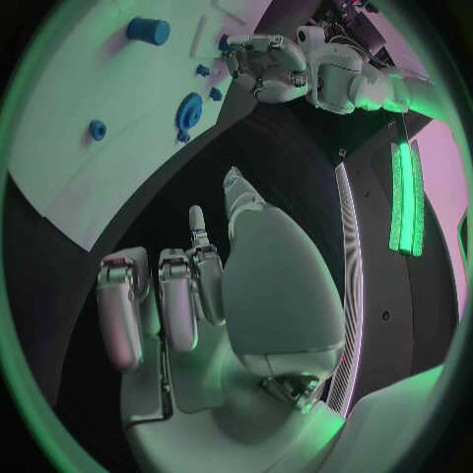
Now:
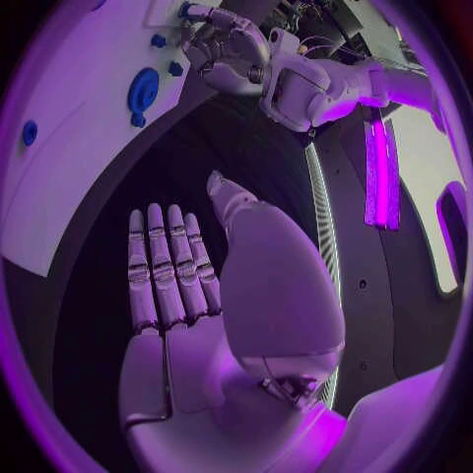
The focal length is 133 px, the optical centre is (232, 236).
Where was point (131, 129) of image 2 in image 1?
[177, 143]
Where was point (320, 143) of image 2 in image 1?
[351, 163]
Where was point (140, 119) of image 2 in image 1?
[185, 136]
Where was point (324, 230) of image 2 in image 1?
[351, 254]
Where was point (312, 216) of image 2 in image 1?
[340, 239]
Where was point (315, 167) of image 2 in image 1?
[345, 188]
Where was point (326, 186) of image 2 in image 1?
[356, 209]
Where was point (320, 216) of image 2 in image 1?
[348, 239]
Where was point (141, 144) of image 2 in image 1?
[183, 156]
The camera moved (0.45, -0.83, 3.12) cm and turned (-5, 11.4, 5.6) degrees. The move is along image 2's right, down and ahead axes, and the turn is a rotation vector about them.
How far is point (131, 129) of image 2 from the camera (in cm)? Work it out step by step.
Same point in image 1: (177, 143)
Lens distortion: too large to triangulate
Estimated depth ≈ 16.1 cm
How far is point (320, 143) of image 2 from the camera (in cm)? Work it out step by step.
Same point in image 1: (351, 163)
Lens distortion: too large to triangulate
Estimated depth ≈ 213.6 cm
